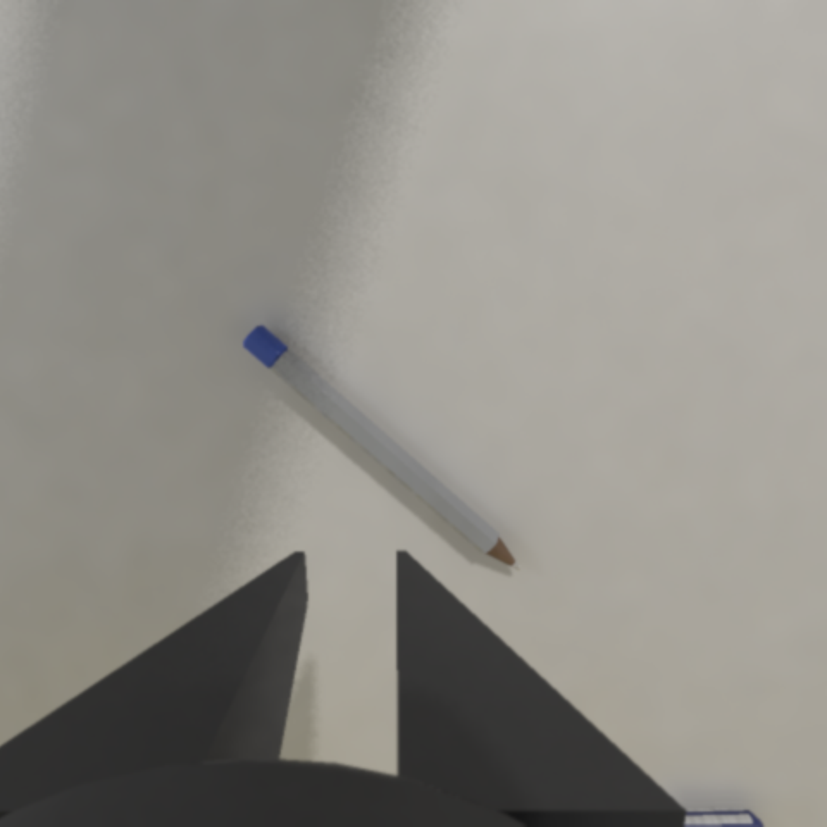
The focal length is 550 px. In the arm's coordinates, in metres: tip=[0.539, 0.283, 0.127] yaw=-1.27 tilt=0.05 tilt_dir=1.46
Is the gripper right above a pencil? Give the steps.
Pencil: pixel (376, 443)
Spot straight below the gripper: (376, 461)
Gap right in the picture ≈ 0.000 m
Gap up in the picture ≈ 0.008 m
Picture right, in the arm's axes = (cos(yaw), sin(yaw)) = (cos(-1.27), sin(-1.27)) = (0.296, -0.955)
Picture up, in the arm's axes = (-sin(yaw), cos(yaw)) = (0.955, 0.296)
Move = gap right × picture right + gap up × picture up = 0.000 × (0.296, -0.955) + 0.008 × (0.955, 0.296) = (0.008, 0.002) m
Target = tip + move = (0.539, 0.283) + (0.008, 0.002) = (0.547, 0.285) m
Distance to move = √(0.008² + 0.002²) = 0.008 m
Lined up (within 0.02 m)? 0.008 < 0.02, so yes
